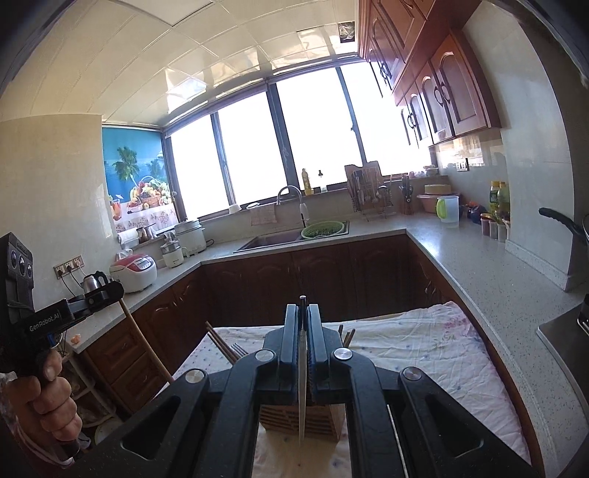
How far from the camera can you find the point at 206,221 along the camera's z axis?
2008mm

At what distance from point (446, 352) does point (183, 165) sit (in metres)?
2.55

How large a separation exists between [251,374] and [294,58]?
225.3 cm

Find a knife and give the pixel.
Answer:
(303, 390)

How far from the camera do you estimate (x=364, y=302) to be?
1.29 metres

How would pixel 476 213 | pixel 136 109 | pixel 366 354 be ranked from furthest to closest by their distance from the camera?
pixel 136 109 > pixel 476 213 > pixel 366 354

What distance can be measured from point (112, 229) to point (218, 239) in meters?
0.99

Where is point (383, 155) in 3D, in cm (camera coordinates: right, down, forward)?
(69.7, -79.4, 165.4)

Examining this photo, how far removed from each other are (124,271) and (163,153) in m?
1.59

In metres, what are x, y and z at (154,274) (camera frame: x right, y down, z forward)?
(-0.882, 0.137, 1.180)

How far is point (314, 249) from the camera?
1283mm

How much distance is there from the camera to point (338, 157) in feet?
5.74

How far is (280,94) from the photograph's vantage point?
1674mm

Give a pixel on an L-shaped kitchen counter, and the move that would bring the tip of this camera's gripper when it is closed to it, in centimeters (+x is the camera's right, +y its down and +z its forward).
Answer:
(479, 265), offset (56.3, 0.6, 41.5)

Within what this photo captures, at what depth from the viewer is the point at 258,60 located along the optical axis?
1401 mm

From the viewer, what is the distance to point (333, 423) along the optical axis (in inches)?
9.51

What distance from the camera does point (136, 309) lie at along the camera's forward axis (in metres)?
0.92

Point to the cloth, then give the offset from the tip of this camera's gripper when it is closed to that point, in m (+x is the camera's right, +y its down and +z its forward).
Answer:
(423, 349), offset (0.263, 0.172, 0.266)

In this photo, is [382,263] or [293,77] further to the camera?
[293,77]

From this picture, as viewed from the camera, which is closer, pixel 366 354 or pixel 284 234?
pixel 366 354
